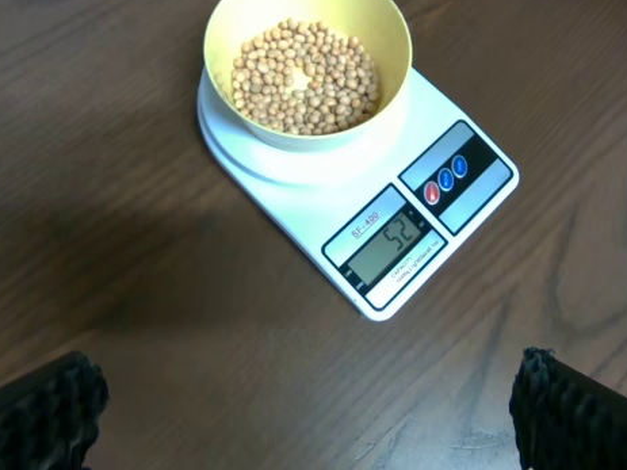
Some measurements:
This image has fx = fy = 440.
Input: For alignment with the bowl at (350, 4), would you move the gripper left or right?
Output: Right
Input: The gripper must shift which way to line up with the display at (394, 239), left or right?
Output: Right
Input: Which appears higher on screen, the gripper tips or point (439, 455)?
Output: The gripper tips
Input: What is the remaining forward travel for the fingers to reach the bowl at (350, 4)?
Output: About 24.5 cm
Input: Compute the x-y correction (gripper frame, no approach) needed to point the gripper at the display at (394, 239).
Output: Right by 5.4 cm; down by 6.1 cm
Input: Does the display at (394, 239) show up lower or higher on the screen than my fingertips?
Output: Higher
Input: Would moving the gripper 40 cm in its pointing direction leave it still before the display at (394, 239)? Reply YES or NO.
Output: NO
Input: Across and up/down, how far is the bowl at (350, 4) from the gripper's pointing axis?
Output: Right by 2.5 cm; up by 7.6 cm
